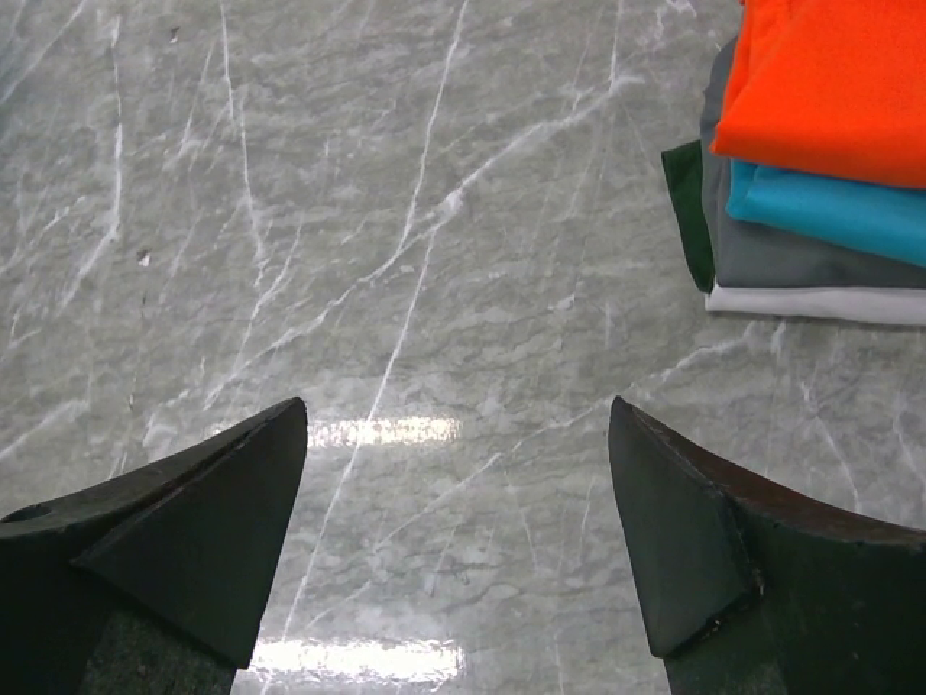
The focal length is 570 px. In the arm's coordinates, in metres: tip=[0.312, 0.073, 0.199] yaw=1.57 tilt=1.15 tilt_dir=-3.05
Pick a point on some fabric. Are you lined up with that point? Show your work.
Fabric: pixel (825, 100)
Where the gripper would land if it went straight down: (534, 460)
Error right in the image ≈ 0.138 m
Error up in the image ≈ 0.139 m
Image right, in the arm's axes = (cos(yaw), sin(yaw)) = (cos(1.57), sin(1.57)) = (0.001, 1.000)
Image up, in the arm's axes = (-sin(yaw), cos(yaw)) = (-1.000, 0.001)
Move = error right · image right + error up · image up = 0.138 · (0.001, 1.000) + 0.139 · (-1.000, 0.001) = (-0.139, 0.138) m
Goal = tip + move = (0.312, 0.073) + (-0.139, 0.138) = (0.173, 0.211) m
Length of the move = √((-0.139)² + 0.138²) = 0.196 m
Lined up (within 0.02 m)? 0.196 ≥ 0.02, so no
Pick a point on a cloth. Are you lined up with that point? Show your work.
Cloth: pixel (683, 167)
Where the gripper would land if it went straight down: (534, 460)
Error right in the image ≈ 0.097 m
Error up in the image ≈ 0.174 m
Image right, in the arm's axes = (cos(yaw), sin(yaw)) = (cos(1.57), sin(1.57)) = (0.001, 1.000)
Image up, in the arm's axes = (-sin(yaw), cos(yaw)) = (-1.000, 0.001)
Move = error right · image right + error up · image up = 0.097 · (0.001, 1.000) + 0.174 · (-1.000, 0.001) = (-0.174, 0.097) m
Goal = tip + move = (0.312, 0.073) + (-0.174, 0.097) = (0.138, 0.170) m
Length of the move = √((-0.174)² + 0.097²) = 0.199 m
Lined up (within 0.02 m)? 0.199 ≥ 0.02, so no
